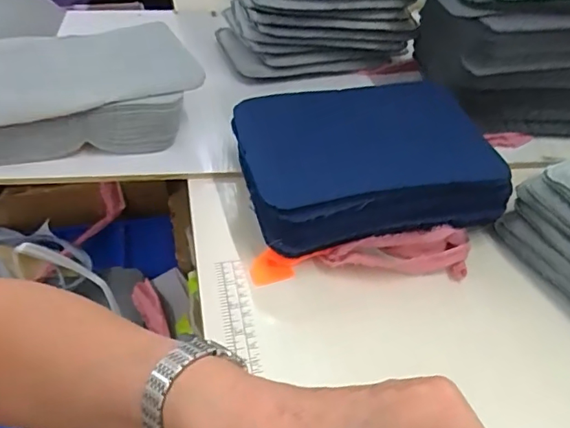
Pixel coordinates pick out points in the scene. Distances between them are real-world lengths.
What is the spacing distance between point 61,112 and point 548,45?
0.504m

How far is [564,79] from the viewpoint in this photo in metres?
0.581

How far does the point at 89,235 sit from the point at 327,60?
484mm

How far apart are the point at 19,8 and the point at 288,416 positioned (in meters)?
0.896

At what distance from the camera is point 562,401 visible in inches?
15.39

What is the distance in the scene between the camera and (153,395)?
211 mm

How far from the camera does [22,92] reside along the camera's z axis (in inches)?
19.82

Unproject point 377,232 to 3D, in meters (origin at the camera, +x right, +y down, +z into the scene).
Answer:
(0.078, 0.015, 0.439)

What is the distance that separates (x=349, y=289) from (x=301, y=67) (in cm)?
36.1

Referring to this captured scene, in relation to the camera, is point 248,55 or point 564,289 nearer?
point 564,289

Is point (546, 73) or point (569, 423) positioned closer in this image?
point (569, 423)

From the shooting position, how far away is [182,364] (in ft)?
0.708

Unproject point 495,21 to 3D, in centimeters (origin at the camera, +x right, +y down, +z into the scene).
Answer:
(21.4, -19.5, 52.0)

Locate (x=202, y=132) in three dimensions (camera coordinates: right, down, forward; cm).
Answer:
(-9.3, -9.2, 58.6)

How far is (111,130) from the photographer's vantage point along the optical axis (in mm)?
532

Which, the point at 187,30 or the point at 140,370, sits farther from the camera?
the point at 187,30

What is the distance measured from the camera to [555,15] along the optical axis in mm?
529

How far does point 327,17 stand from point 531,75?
251mm

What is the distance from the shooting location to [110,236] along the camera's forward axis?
0.869m

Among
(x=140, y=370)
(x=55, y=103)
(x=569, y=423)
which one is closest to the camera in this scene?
(x=140, y=370)

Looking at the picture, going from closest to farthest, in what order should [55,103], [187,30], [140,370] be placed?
[140,370], [55,103], [187,30]

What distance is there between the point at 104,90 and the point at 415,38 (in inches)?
16.05

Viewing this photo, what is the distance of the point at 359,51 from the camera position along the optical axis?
69.2 centimetres
